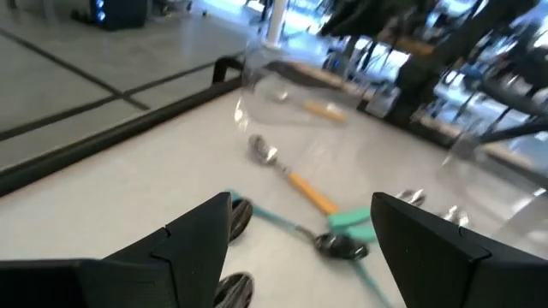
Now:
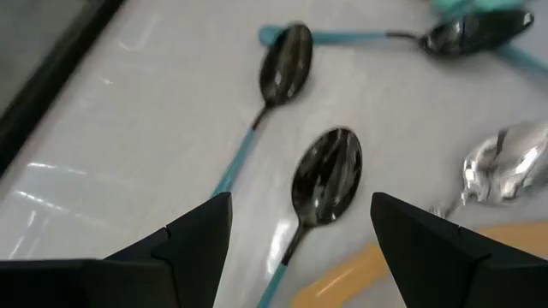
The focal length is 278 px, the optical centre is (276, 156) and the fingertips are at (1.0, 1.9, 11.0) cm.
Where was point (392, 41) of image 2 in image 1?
[297, 232]
